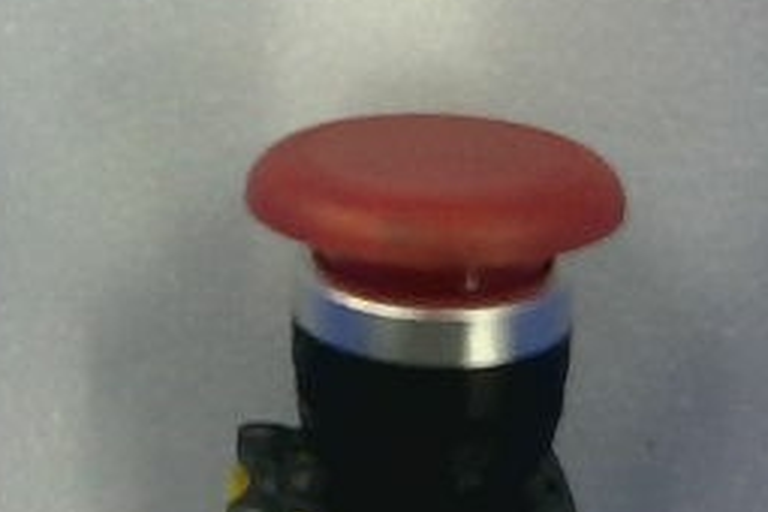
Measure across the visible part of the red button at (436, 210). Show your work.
Real size ≈ 4.0 cm
Opposite edges: (251, 210), (621, 210)
Size in the image = 621 - 251 = 370 px
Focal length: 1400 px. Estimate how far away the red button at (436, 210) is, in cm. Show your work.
Depth = focal length * real size / size in the image = 1400 * 4.0 / 370 = 15.1 cm
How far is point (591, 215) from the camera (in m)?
0.147
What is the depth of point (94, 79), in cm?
16.8
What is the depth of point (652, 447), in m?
0.174
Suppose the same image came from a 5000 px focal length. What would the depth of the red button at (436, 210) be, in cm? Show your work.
Depth = focal length * real size / size in the image = 5000 * 4.0 / 370 = 54.1 cm
